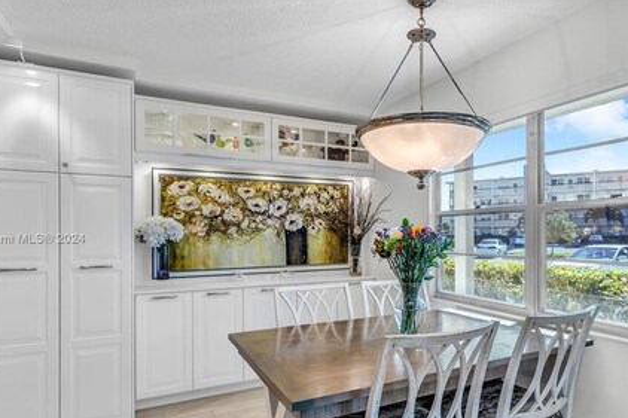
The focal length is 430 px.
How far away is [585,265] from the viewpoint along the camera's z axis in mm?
2204

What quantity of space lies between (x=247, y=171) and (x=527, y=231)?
2527 millimetres

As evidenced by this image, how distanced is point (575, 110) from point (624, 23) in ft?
1.58

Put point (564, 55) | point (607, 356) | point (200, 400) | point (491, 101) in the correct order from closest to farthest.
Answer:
point (607, 356) < point (564, 55) < point (491, 101) < point (200, 400)

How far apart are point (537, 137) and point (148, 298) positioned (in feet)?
9.86

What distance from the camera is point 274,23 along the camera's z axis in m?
2.64

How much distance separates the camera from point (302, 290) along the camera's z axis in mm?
2824

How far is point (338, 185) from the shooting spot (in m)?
4.46

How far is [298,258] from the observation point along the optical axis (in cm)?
428

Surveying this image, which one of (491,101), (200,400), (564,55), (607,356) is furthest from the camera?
(200,400)

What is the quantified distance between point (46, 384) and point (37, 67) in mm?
2017

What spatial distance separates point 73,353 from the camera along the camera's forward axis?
3022 mm

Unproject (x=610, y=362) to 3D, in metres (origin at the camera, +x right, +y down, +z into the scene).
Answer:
(1.51, 0.78, 1.96)

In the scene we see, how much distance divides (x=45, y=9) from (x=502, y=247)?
3028 mm

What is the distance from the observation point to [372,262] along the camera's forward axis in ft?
14.3

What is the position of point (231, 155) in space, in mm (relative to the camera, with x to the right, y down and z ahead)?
(-692, -453, 3936)

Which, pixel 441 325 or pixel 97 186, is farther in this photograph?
pixel 97 186

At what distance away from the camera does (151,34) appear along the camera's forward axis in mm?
2880

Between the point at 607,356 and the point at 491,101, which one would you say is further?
the point at 491,101

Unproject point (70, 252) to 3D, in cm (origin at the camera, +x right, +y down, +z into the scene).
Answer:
(-157, 30, 306)

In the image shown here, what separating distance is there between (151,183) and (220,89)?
0.99 meters

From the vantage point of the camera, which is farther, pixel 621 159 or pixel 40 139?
pixel 40 139

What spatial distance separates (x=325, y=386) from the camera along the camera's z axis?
152cm
